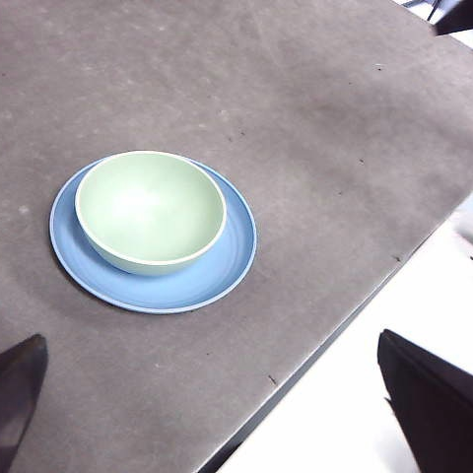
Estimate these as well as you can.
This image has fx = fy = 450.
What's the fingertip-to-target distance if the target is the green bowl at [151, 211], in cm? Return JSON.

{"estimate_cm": 35.1}

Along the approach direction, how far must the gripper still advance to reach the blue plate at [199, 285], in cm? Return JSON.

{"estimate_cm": 27.6}

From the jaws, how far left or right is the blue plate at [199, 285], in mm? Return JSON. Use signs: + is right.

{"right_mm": -15}

